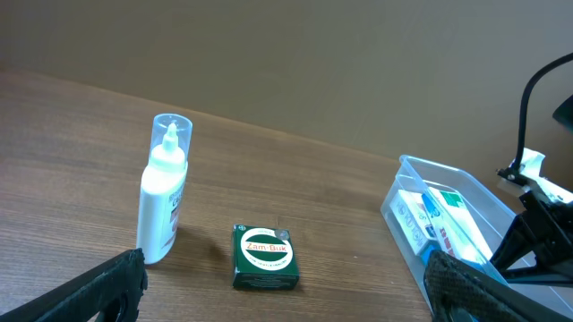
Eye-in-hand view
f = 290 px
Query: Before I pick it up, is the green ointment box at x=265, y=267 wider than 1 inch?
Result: Yes
